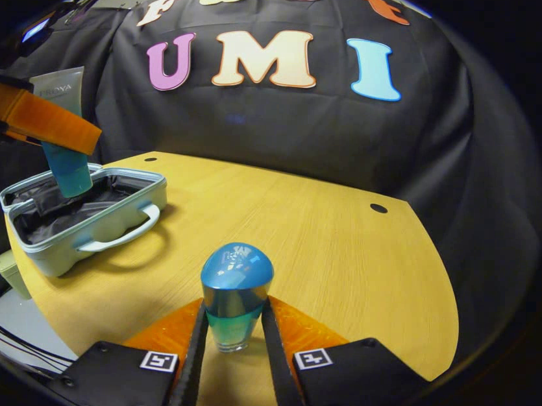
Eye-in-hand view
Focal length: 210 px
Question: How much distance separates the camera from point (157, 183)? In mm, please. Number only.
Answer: 362

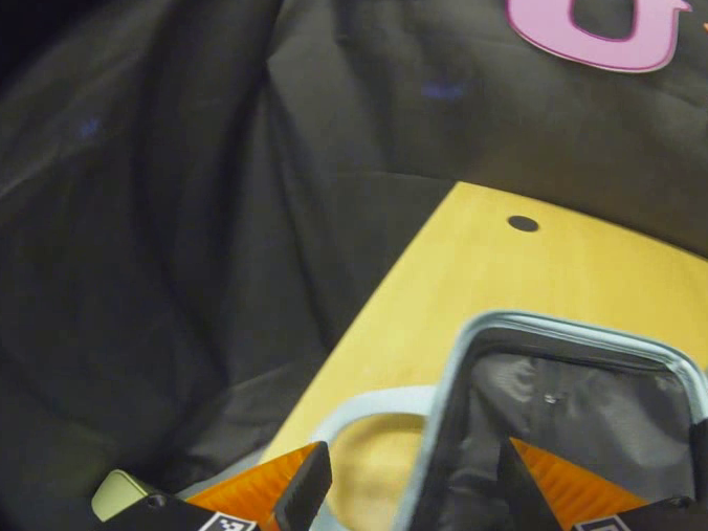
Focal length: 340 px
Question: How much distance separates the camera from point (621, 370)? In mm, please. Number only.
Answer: 196

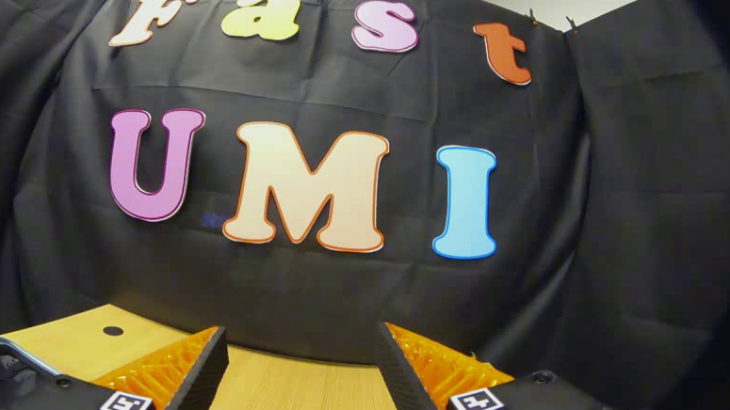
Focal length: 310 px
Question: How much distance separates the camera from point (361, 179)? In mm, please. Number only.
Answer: 695

